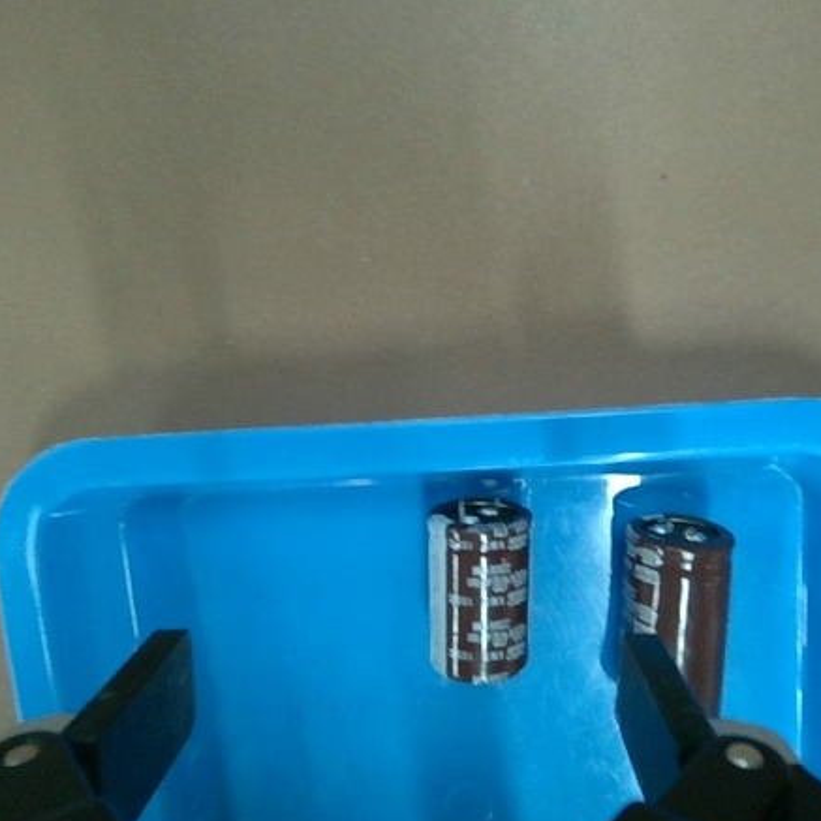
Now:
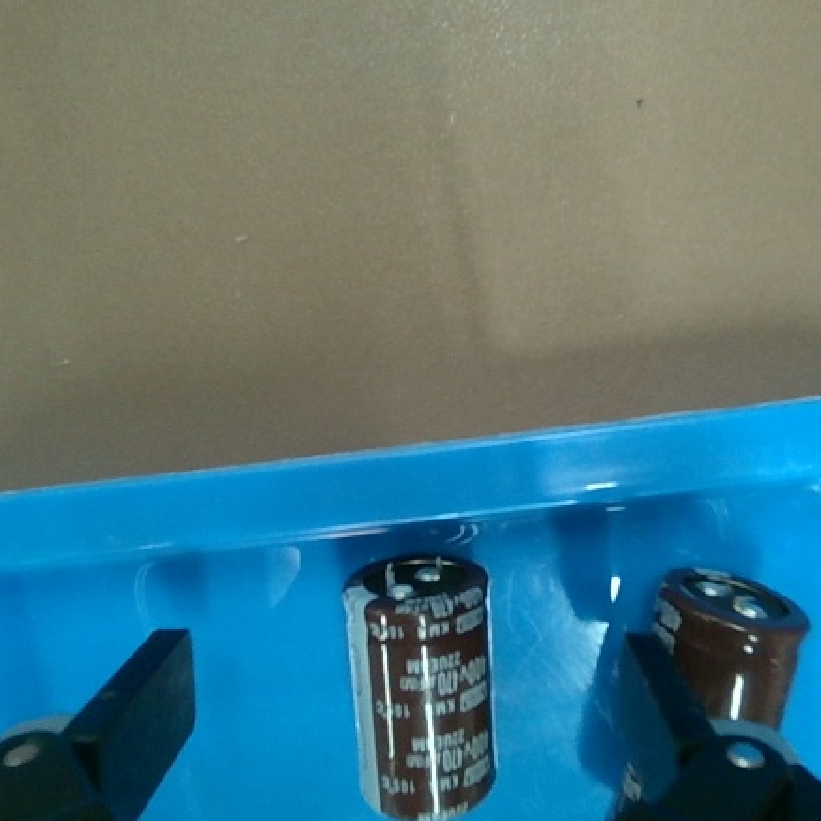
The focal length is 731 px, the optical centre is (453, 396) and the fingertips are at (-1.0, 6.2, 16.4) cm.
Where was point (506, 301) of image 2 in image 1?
[557, 316]
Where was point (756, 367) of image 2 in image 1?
[740, 374]
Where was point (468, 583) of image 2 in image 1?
[518, 517]
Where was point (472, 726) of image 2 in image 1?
[514, 618]
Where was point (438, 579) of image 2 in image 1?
[496, 514]
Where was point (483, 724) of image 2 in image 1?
[522, 618]
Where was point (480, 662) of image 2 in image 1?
[523, 573]
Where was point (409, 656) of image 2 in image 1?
[474, 563]
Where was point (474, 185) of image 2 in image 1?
[538, 230]
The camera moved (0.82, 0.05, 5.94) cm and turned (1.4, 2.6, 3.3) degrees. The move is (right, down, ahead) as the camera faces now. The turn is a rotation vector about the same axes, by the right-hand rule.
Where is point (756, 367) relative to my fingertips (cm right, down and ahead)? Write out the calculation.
Match in image 1: (740, 374)
Lens distortion: small
Without the rotation = (740, 374) rotated by (-1.4, -2.6, -3.3) degrees = (701, 377)
Disparity in x = 701 - 756 = -55 px
Pixels from centre = 701 - 453 = 248 px
Depth = (focal length * move right - pixels from centre * move ahead) / disparity = (731 * 0.82 - 248 * 5.94) / (-55) = (599.42 - 1473.12) / (-55) = -873.7 / (-55) = 15.9 cm
Right of the camera = (x - centre x) * depth / focal length = (756 - 453) * 15.9 / 731 = 6.6 cm
Down from the camera = (y - centre y) * depth / focal length = (367 - 396) * 15.9 / 731 = -0.6 cm
From the fingertips = (right, down, depth) - fingertips = (6.6, -0.6, 15.9) - (-1.0, 6.2, 16.4) = (7.6, -6.8, -0.5) cm
Between the fingers? no
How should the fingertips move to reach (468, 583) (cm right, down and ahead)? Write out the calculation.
Match in image 1: (518, 517)
Lens distortion: small
Without the rotation = (518, 517) rotated by (-1.4, -2.6, -3.3) degrees = (492, 532)
Disparity in y = 532 - 583 = -51 px
Pixels from centre = 532 - 396 = 136 px
Depth = (focal length * move down - pixels from centre * move ahead) / disparity = (731 * 0.05 - 136 * 5.94) / (-51) = (36.55 - 807.84) / (-51) = -771.29 / (-51) = 15.1 cm
Right of the camera = (x - centre x) * depth / focal length = (468 - 453) * 15.1 / 731 = 0.3 cm
Down from the camera = (y - centre y) * depth / focal length = (583 - 396) * 15.1 / 731 = 3.9 cm
From the fingertips = (right, down, depth) - fingertips = (0.3, 3.9, 15.1) - (-1.0, 6.2, 16.4) = (1.3, -2.3, -1.3) cm
Between the fingers? no
